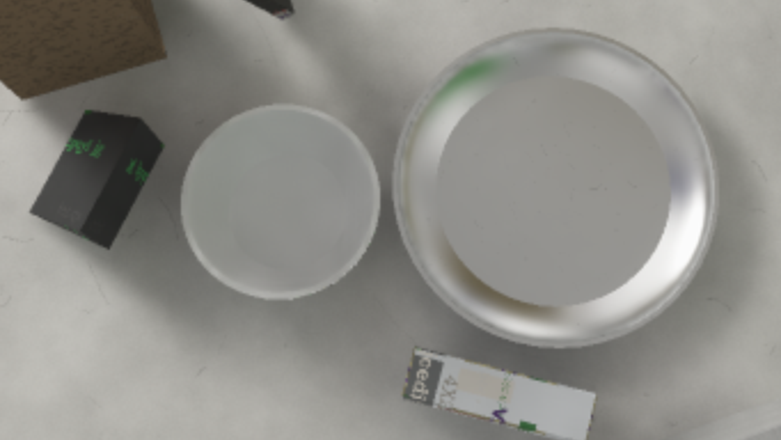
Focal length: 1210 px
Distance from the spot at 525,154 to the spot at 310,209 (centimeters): 9.8 cm
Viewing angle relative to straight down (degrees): 11 degrees
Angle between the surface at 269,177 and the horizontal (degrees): 0 degrees
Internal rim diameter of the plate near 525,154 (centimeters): 13.7 cm
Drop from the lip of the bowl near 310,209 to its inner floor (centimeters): 2.5 cm
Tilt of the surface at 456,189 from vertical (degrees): 90 degrees
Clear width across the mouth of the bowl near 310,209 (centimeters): 7.8 cm
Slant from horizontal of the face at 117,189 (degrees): 89 degrees
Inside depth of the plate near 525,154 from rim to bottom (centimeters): 1.2 cm
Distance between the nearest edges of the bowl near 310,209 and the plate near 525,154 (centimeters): 0.8 cm
